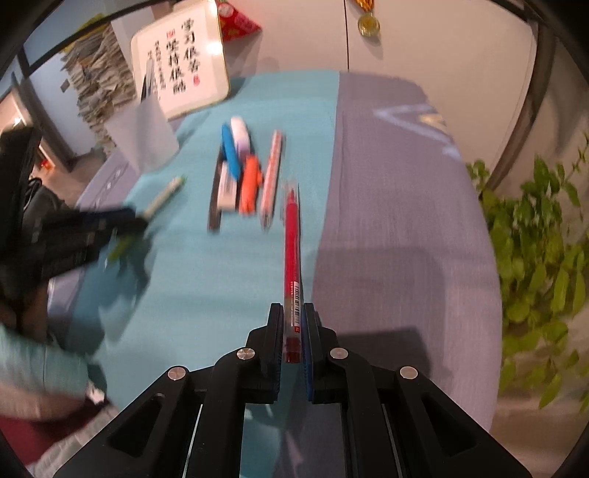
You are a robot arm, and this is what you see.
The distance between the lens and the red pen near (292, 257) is 0.15 metres.
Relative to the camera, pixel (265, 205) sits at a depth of 0.18 metres.
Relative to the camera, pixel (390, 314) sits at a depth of 0.13 metres.
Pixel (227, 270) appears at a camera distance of 0.16 metres.
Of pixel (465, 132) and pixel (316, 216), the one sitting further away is pixel (465, 132).
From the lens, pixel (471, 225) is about 0.15 metres away.
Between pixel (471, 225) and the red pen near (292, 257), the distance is 0.16 metres.
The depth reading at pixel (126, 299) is 0.16 metres.
